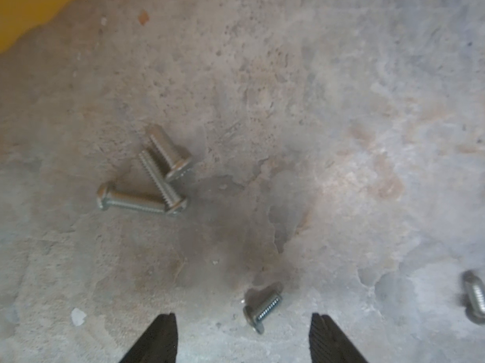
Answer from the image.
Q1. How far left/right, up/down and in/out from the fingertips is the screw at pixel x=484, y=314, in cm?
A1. right: 8.9 / up: 0.1 / forward: 0.3

